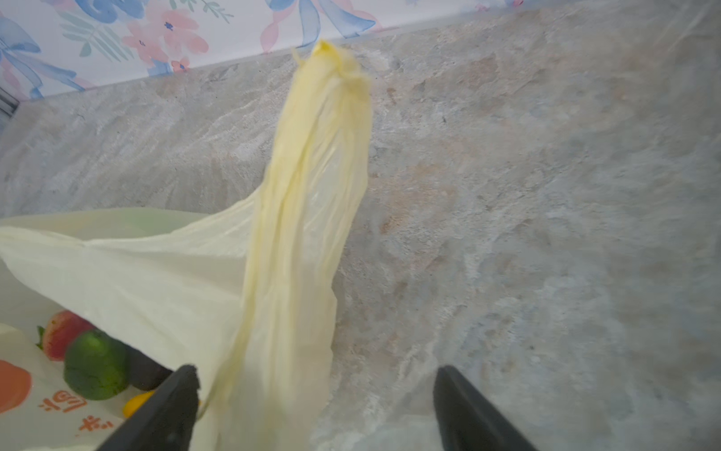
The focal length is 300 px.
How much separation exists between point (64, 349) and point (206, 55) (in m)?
0.45

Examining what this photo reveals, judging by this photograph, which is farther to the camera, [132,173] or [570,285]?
[132,173]

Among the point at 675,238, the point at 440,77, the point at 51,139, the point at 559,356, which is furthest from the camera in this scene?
the point at 51,139

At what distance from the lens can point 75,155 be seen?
44.2 cm

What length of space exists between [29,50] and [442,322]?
776 mm

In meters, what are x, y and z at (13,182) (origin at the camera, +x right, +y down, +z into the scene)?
(-0.598, -0.069, 0.437)

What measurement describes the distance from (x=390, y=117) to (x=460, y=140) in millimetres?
89

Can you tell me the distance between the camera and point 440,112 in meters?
0.38

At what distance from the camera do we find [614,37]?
0.39 meters

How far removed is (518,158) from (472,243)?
10.7cm

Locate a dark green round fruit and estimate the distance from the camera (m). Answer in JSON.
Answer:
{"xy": [97, 365], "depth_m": 0.241}

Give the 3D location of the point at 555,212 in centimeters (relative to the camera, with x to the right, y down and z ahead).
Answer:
(18.5, -1.3, 31.7)

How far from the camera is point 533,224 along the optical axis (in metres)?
0.31

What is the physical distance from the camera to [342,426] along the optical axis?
10.36 inches

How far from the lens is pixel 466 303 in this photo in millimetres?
292

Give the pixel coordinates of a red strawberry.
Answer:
(63,332)

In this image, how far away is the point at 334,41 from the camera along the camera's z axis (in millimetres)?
466

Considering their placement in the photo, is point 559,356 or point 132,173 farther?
point 132,173

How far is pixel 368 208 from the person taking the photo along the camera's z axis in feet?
1.12
